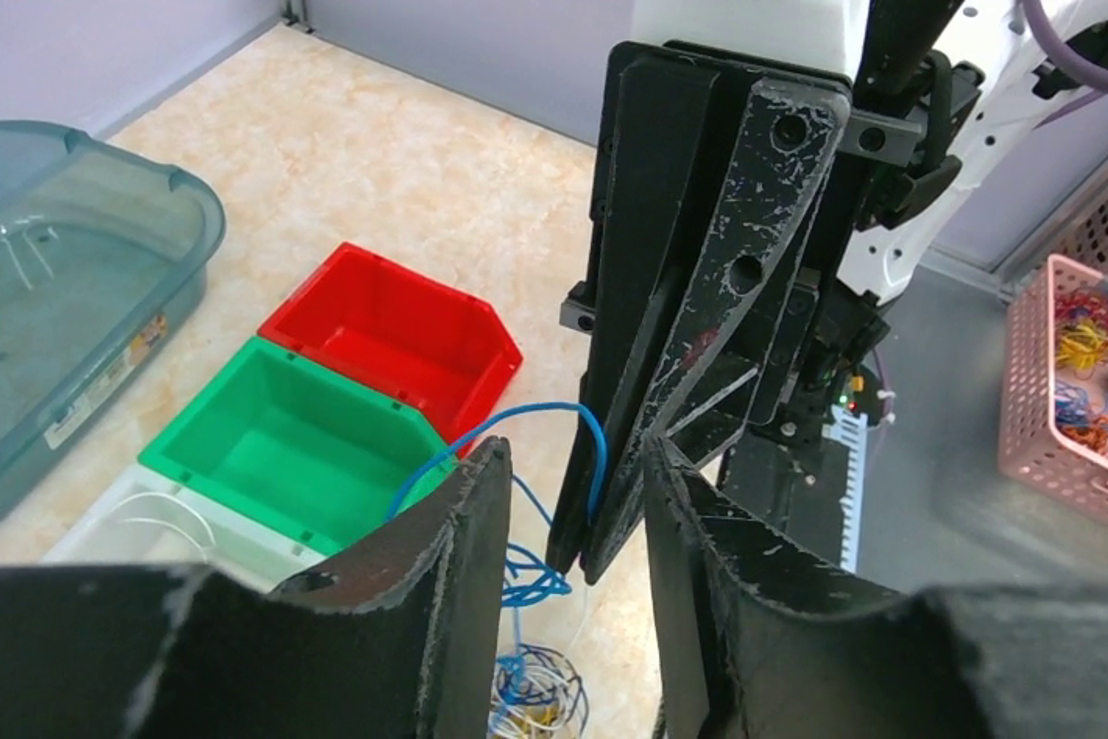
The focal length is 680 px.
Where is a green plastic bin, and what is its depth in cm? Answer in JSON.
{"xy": [290, 443], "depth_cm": 54.1}
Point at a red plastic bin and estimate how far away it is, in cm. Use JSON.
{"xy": [405, 334], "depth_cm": 61.2}
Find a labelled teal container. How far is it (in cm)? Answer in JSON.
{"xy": [61, 231], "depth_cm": 61.5}
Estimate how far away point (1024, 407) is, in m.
0.672
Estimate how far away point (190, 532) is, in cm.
44.4
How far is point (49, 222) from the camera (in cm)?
61.4
